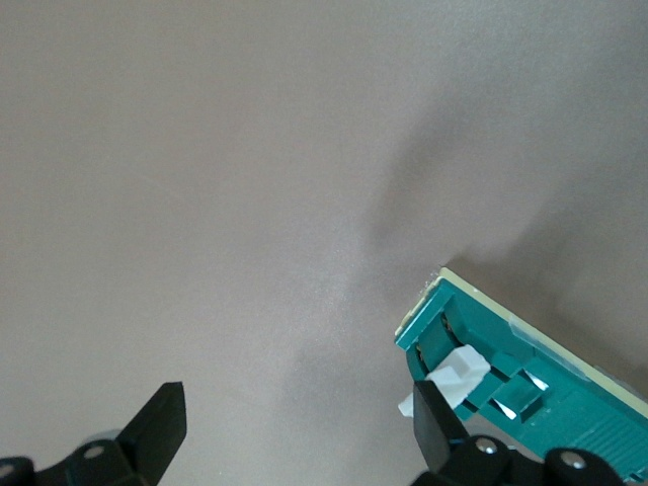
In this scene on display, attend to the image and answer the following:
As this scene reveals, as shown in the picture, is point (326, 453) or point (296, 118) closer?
point (296, 118)

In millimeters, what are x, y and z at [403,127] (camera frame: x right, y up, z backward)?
(39, 60, -200)

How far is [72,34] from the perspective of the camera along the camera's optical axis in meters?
0.263

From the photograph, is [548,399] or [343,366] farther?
[343,366]

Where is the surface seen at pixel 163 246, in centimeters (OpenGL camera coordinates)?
(-11.6, -0.1, -27.9)

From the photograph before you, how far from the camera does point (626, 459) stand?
6.74 inches

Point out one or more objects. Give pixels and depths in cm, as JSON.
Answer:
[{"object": "toggle", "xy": [457, 372], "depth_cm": 16.6}]

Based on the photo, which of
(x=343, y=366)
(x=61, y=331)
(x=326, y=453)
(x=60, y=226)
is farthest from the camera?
(x=61, y=331)

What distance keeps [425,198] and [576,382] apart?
10.9 cm

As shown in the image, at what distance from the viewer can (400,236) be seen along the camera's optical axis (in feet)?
0.706

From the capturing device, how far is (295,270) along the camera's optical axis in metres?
0.245

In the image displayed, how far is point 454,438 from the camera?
0.364ft

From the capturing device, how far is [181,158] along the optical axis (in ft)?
0.836

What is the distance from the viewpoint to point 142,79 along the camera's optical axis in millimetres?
251

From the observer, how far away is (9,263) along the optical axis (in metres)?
0.352

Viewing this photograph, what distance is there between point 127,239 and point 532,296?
0.891 ft

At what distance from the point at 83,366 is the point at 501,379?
350mm

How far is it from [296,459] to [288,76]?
259mm
